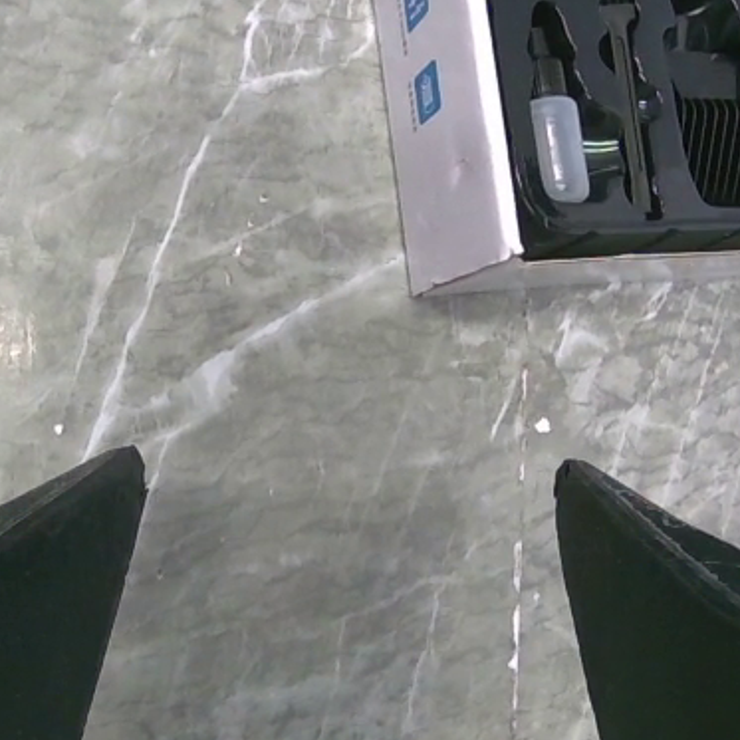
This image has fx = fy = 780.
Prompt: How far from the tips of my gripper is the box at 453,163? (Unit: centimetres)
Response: That's about 11.8 cm.

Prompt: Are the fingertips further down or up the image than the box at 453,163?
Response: In the image, the fingertips appear further down.

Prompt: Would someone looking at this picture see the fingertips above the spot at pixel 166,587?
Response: Yes.

